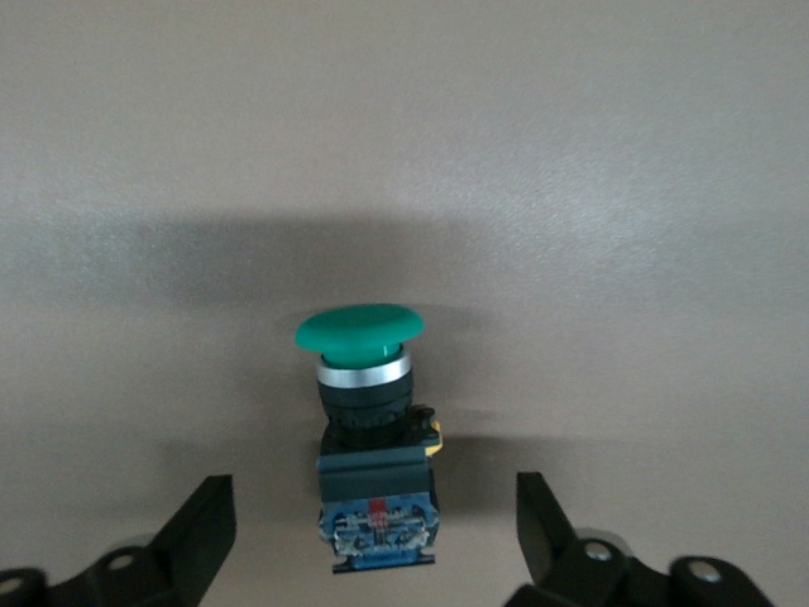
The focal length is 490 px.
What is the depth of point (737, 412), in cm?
16.6
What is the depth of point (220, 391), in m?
0.17
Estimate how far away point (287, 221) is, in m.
0.16
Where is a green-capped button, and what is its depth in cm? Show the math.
Pixel: (363, 335)
Edge pixels: (296, 340), (417, 333)
Apparent size = √((417 − 296)² + (340 − 333)²) = 121 px
True size ≈ 3.6 cm
Distance = focal length × true size ÷ apparent size = 490 × 3.6 ÷ 121 = 14.6 cm
